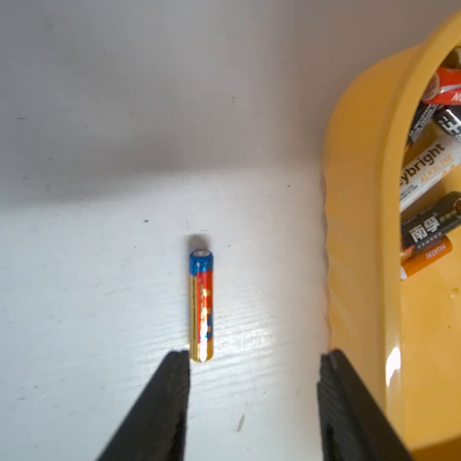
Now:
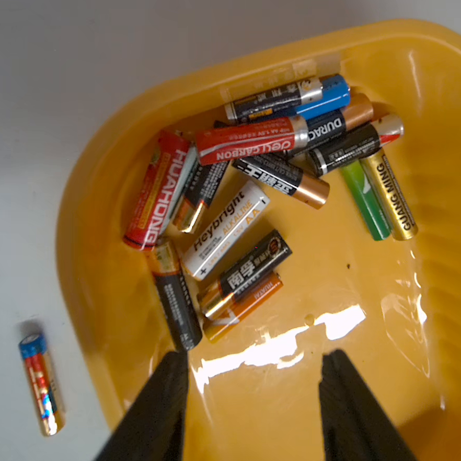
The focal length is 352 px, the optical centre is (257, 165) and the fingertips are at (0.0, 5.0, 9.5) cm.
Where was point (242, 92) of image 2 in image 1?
out of view
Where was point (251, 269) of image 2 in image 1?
[435, 225]
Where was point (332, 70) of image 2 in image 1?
out of view
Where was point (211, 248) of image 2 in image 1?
[406, 194]
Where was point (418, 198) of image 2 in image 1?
out of view
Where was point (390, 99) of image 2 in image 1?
out of view
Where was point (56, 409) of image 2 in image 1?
[211, 334]
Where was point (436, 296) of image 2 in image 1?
out of view
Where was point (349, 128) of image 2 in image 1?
out of view
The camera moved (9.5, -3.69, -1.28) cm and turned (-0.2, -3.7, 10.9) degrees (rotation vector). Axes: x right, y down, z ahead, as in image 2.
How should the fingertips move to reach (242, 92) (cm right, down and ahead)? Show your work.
In image 1: out of view, so can't triangulate
Depth ~ 14.0 cm
Right of the camera ~ -0.6 cm
Down from the camera ~ -2.7 cm
Offset = (right, down, depth) - fingertips = (-0.6, -2.7, 14.0) - (0.0, 5.0, 9.5) = (-0.6, -7.7, 4.5) cm
Would the fingertips close on that exact spot? no
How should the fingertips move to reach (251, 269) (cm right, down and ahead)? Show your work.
In image 1: (435, 225)
Lens distortion: small
Without the rotation = (435, 225) rotated by (0.2, 3.7, -10.9) degrees = (473, 188)
Parallax in x = 473 - 251 = 222 px
Pixels from centre = 473 - 257 = 216 px
Depth = (focal length * move right - pixels from centre * move ahead) / parallax = (352 * 9.5 - 216 * (-1.28)) / 222 = (3344 - (-276.48)) / 222 = 3620.48 / 222 = 16.3 cm
Right of the camera ~ -0.3 cm
Down from the camera ~ 4.5 cm
Offset = (right, down, depth) - fingertips = (-0.3, 4.5, 16.3) - (0.0, 5.0, 9.5) = (-0.3, -0.5, 6.8) cm
Would the fingertips close on that exact spot? no
